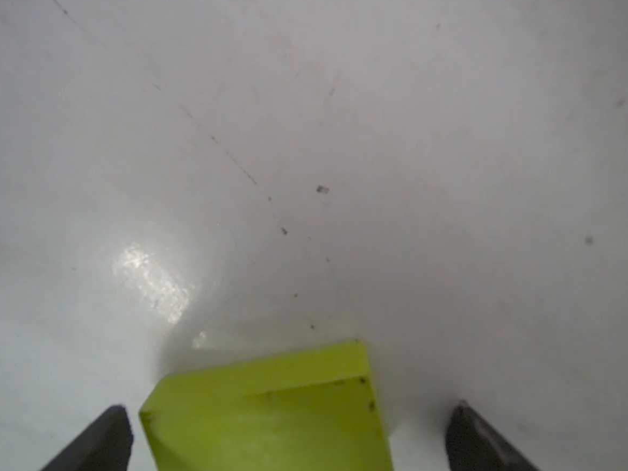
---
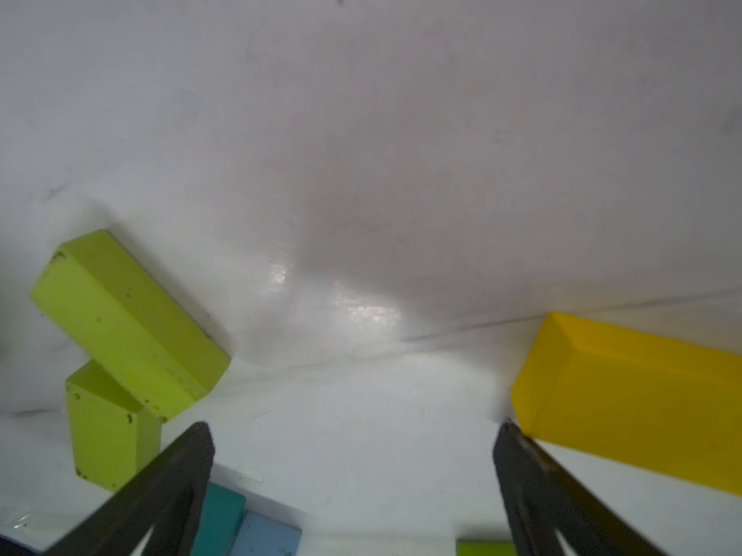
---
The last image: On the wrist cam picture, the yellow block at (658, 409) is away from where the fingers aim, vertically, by 3 cm up.
